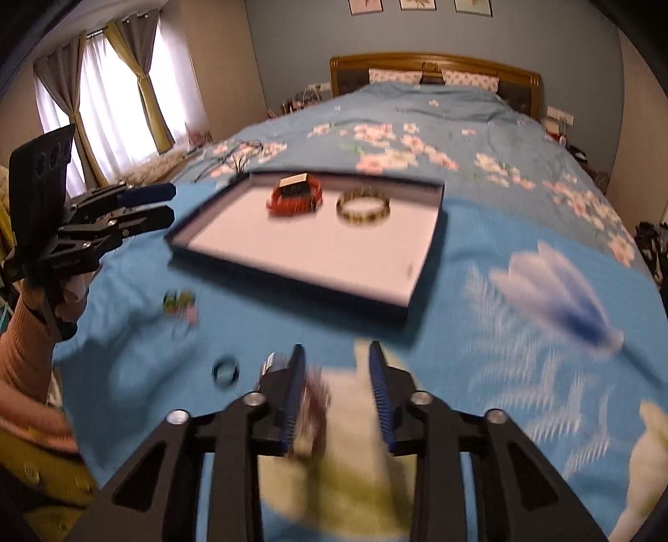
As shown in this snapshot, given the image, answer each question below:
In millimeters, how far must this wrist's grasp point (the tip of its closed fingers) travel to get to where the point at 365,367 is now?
42

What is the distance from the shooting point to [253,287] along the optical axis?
22.8 cm

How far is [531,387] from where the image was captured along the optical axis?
12.8 centimetres

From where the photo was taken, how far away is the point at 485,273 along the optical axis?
20.1 centimetres

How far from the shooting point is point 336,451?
0.13m

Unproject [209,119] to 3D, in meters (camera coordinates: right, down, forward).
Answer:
(-1.219, -1.638, 1.861)

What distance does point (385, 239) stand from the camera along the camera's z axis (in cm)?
24.8

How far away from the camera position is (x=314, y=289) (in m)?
0.19

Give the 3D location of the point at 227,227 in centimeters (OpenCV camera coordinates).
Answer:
(-14.1, -8.0, 30.9)

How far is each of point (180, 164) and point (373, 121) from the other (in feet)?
6.33

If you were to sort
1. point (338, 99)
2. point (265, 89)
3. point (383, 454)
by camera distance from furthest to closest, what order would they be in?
point (265, 89) > point (338, 99) > point (383, 454)

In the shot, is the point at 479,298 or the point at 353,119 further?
the point at 353,119

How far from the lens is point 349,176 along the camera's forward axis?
1.007ft

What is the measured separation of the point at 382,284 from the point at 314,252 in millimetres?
78

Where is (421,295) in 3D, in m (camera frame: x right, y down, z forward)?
(0.068, 0.005, 0.197)

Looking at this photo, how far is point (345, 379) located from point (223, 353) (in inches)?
3.89

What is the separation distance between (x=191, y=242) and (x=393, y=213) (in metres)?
0.26

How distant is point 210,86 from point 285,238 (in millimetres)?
2610

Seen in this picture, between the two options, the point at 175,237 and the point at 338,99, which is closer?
the point at 175,237

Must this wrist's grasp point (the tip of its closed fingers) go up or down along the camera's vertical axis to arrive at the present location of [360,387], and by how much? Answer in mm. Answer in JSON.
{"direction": "down", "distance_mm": 26}

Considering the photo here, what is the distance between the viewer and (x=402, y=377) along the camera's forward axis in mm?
92

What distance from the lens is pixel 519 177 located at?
52.6cm

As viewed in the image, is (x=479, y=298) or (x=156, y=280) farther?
(x=156, y=280)

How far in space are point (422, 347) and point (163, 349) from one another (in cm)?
21.9

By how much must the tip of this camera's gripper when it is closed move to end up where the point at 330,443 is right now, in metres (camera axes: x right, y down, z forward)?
(-0.004, 0.055, 0.003)

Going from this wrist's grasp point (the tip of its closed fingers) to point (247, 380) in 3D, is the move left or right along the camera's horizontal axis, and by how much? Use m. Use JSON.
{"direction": "left", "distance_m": 0.064}

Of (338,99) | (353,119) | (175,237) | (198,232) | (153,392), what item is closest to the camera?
(153,392)
